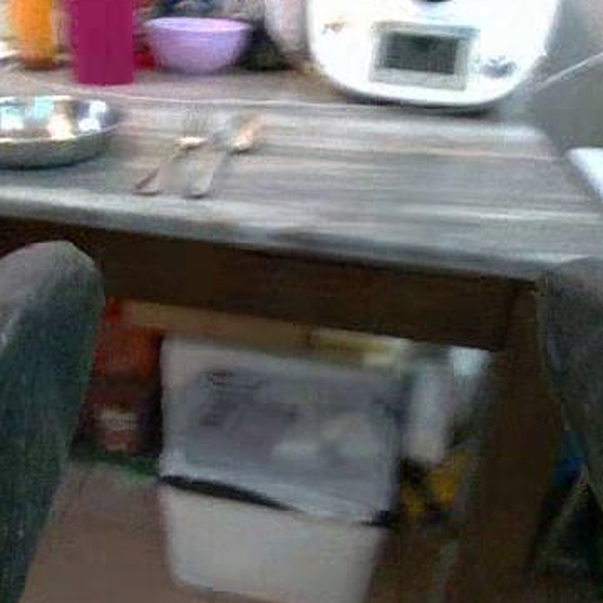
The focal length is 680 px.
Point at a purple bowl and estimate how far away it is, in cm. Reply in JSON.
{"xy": [186, 44], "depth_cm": 89.9}
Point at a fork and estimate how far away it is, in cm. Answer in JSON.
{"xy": [193, 136], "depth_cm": 64.7}
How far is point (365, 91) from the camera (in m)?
0.797
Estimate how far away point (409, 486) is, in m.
1.013
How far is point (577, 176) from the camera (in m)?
0.690
